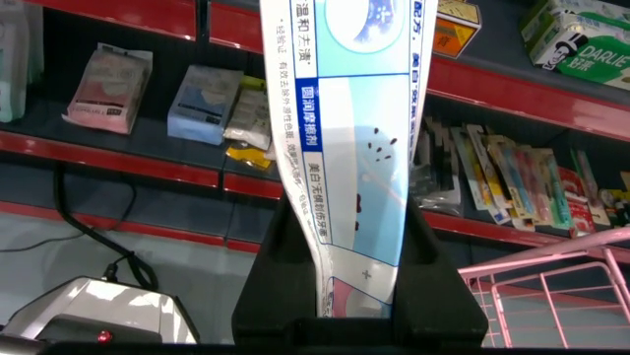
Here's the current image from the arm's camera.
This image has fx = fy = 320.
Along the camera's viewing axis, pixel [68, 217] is 100.2 cm out.
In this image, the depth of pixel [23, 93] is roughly 68.3 cm.
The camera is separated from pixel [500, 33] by 41.6 cm.
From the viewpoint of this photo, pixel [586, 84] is 40.6 cm away.
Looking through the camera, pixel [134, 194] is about 106.8 cm away.
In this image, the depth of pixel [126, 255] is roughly 106.4 cm.
